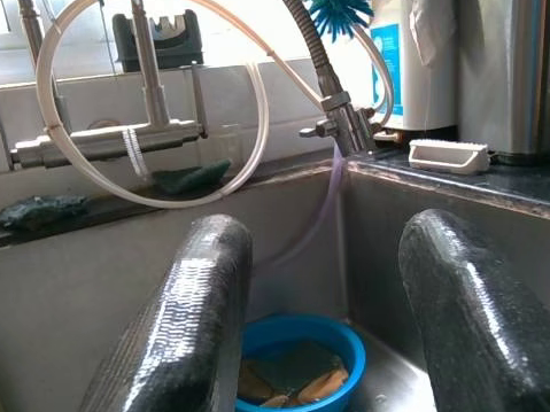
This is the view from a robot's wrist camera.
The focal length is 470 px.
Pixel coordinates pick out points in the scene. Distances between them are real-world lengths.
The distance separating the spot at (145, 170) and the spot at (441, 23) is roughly 33.8 cm.
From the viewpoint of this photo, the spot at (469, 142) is 49.3 cm away.
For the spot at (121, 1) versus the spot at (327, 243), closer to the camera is the spot at (121, 1).
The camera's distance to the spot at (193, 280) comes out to 6.8 cm.
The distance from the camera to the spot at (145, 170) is 44.5 cm.
